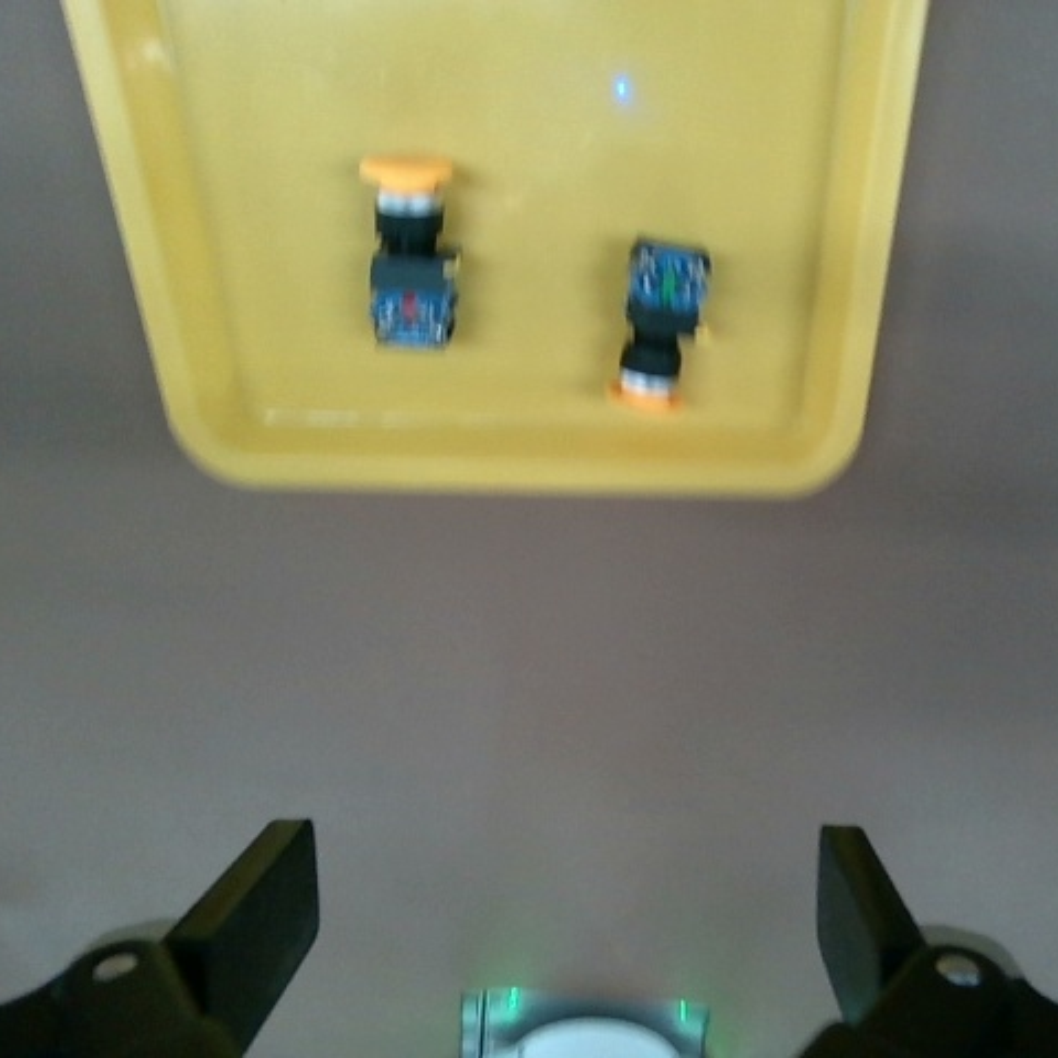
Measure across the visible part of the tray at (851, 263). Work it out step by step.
Physical size ~ 33.9 cm
Opposite edges: (124, 249), (889, 249)
Size in pixels = 889 - 124 = 765 px
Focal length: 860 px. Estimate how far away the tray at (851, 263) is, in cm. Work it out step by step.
Depth = focal length * physical size / size in pixels = 860 * 33.9 / 765 = 38.1 cm
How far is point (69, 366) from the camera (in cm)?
42.8
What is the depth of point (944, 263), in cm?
40.2
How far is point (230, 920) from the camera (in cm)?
11.7
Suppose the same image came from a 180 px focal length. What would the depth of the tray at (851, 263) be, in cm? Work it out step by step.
Depth = focal length * physical size / size in pixels = 180 * 33.9 / 765 = 8.0 cm
